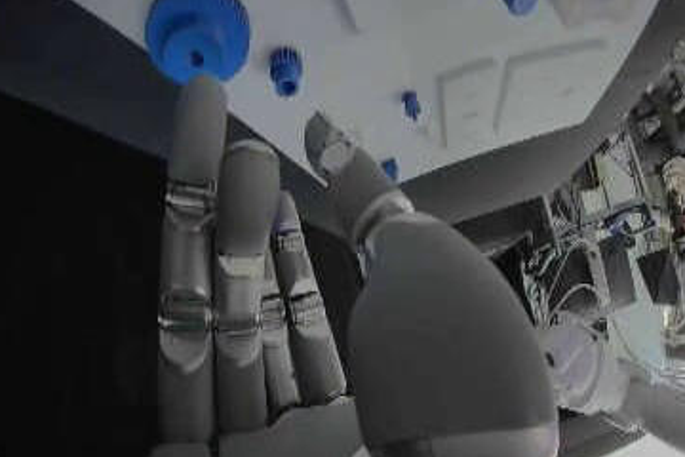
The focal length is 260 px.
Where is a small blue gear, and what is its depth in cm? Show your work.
Location: (288, 69)
Edge pixels: (285, 46), (285, 96)
Size in pixels = 96 - 46 = 50 px
Physical size ~ 2.7 cm
Depth = focal length * physical size / size in pixels = 260 * 2.7 / 50 = 14.0 cm
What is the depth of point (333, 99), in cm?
19.5
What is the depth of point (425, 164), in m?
0.327
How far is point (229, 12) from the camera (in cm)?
10.0
